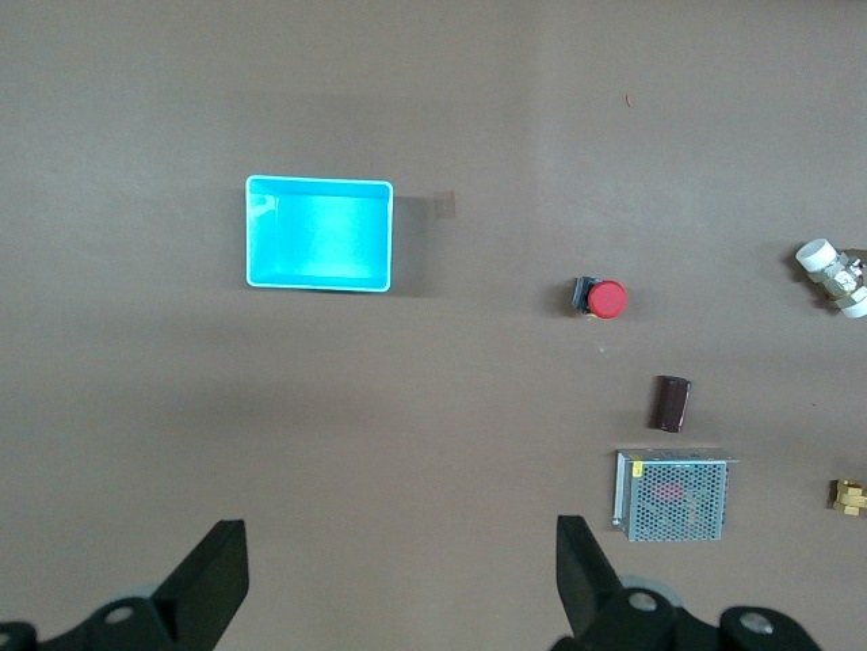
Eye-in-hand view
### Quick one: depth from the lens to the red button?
523 mm

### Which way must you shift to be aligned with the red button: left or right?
right

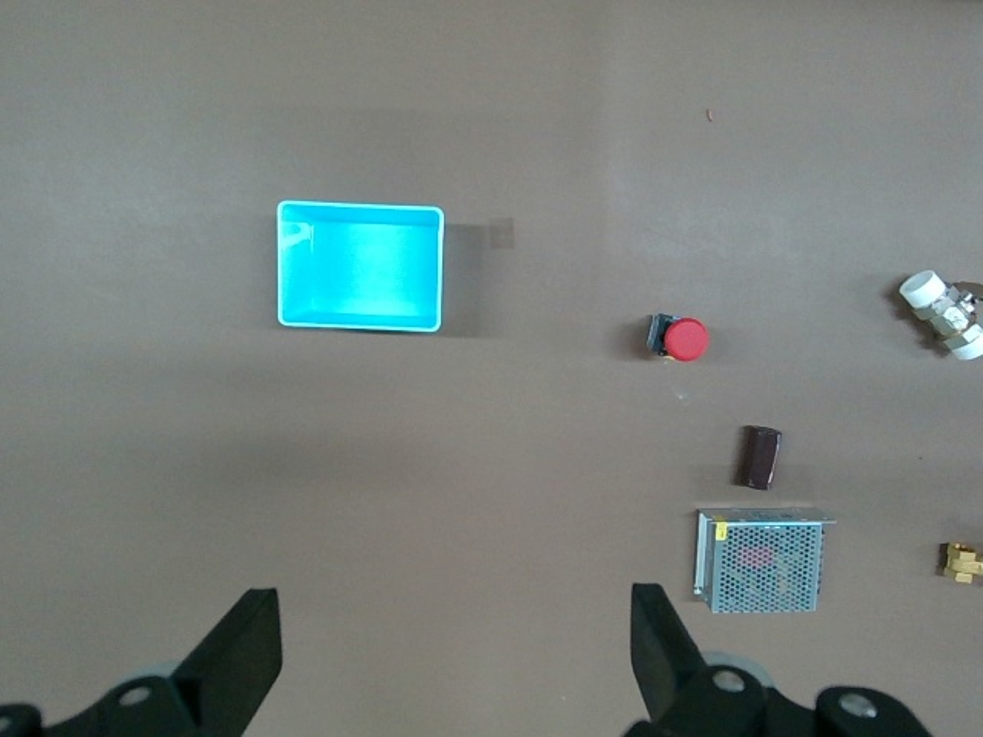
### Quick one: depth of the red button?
525 mm

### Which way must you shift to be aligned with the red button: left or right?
right

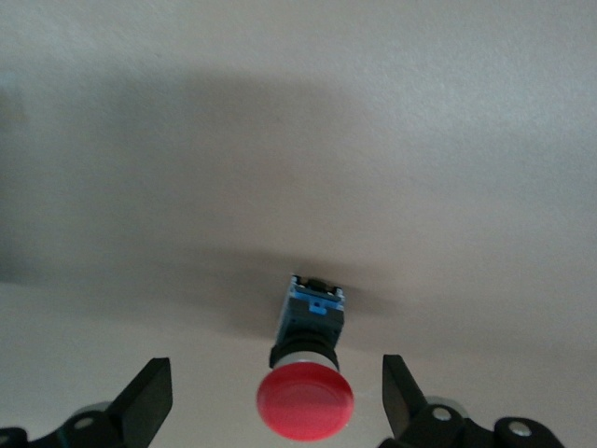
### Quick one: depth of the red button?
139 mm

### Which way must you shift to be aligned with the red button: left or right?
right

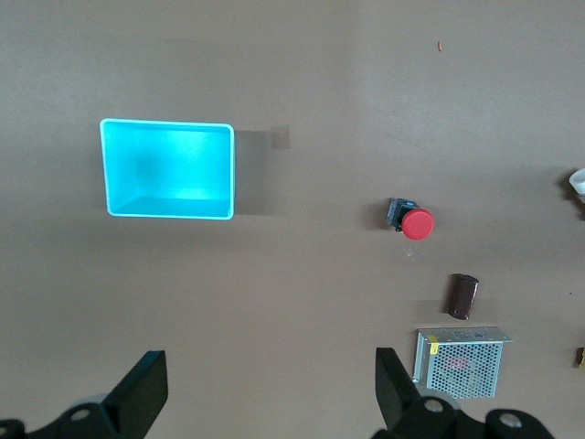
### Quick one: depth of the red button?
417 mm

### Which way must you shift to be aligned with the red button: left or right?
right

